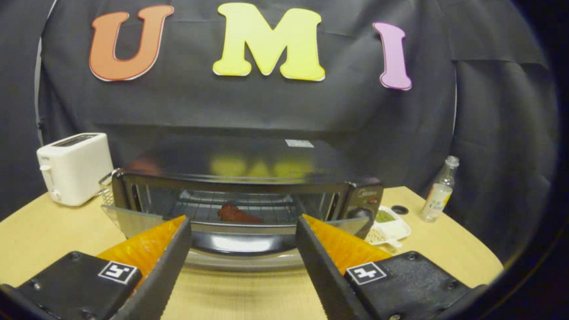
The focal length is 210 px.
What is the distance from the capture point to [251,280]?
283 millimetres

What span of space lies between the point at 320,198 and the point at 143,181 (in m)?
0.240

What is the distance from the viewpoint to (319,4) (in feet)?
1.791

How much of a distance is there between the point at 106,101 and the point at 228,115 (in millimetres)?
411

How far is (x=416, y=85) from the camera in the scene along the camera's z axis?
0.676 metres

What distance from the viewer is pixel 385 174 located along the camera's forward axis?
0.780m

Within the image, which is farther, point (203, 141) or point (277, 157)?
point (203, 141)

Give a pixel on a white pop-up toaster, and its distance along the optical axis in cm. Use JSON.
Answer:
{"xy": [74, 166], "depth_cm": 29.9}

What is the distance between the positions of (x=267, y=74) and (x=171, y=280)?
613mm

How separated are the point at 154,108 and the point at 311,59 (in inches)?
20.17

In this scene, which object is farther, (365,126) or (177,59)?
(365,126)

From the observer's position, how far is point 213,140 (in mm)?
377

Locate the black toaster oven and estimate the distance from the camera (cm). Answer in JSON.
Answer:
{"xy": [247, 170], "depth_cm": 25.6}

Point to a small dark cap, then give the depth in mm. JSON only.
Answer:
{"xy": [399, 210], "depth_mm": 514}

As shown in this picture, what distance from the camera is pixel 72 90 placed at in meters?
0.398

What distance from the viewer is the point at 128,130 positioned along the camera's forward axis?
51.5cm

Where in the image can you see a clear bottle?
[439,190]

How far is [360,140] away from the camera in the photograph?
0.702 meters

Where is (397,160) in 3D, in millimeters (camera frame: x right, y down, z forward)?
(456, 16, 768)

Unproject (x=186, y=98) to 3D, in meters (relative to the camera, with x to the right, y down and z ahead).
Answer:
(-0.279, -0.201, 0.540)

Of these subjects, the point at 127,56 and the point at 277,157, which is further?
the point at 127,56
